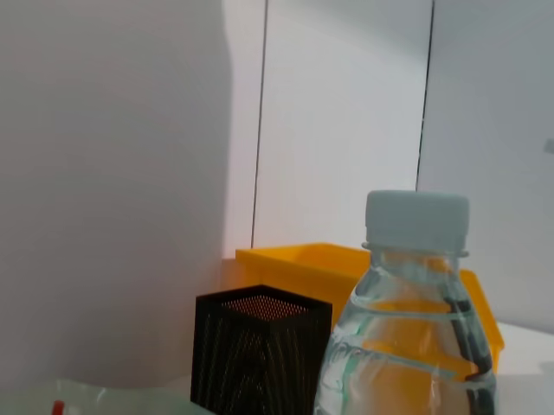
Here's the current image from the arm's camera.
Check whether the camera can see a pen holder. Return a boolean.
Answer: True
